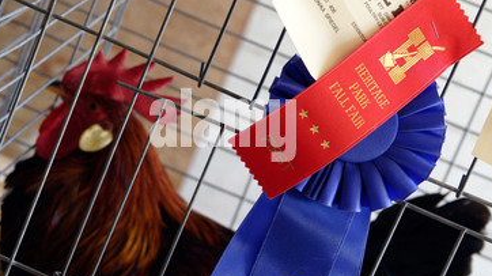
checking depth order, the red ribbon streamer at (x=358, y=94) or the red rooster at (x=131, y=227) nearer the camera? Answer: red ribbon streamer
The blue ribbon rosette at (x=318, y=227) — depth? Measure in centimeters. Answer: 57.2
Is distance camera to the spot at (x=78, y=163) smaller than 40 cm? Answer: no
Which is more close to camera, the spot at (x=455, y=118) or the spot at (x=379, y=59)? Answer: spot at (x=379, y=59)
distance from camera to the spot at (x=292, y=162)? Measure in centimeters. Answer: 55.1
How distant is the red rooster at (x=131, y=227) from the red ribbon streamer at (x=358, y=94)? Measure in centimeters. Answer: 25.8
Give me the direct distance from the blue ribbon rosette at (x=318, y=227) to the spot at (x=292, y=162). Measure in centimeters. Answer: 4.6
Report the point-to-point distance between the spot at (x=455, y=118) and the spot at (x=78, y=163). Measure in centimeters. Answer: 40.0
